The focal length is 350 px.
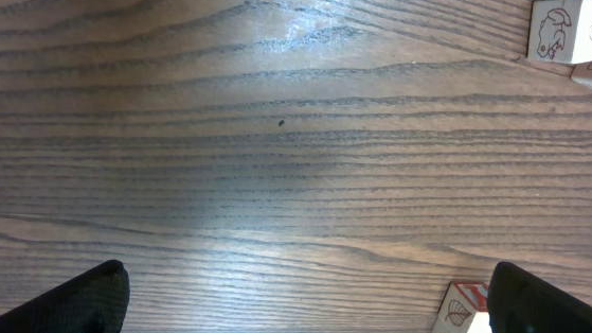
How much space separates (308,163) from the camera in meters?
0.19

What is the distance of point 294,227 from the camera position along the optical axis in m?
0.20

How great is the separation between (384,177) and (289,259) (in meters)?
0.08

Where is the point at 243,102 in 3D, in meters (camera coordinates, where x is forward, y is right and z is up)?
(0.171, -0.026, 0.032)

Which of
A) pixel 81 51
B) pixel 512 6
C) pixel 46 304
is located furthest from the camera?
pixel 512 6

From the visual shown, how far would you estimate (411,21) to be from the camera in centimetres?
17.1

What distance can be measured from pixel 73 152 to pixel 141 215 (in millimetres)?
45

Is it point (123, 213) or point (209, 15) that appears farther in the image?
point (123, 213)

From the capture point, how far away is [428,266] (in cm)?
23.5

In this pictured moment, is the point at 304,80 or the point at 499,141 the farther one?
the point at 499,141

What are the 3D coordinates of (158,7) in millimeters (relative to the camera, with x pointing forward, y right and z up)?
(149, -60, 69)

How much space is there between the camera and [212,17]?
154 millimetres

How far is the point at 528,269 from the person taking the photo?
25.7 cm

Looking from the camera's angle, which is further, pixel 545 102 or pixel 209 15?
pixel 545 102

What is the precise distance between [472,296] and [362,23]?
19.2 cm

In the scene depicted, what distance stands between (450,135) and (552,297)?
0.467 ft

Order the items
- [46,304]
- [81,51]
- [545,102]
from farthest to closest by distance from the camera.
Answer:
[545,102]
[81,51]
[46,304]

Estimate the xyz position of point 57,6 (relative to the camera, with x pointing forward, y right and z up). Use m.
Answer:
(0.142, -0.099, 0.066)

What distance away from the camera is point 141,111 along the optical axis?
0.536 ft

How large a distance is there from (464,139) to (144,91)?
177 millimetres

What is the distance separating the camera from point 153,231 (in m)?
0.19

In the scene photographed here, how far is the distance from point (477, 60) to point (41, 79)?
0.21 metres

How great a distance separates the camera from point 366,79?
17.8 centimetres
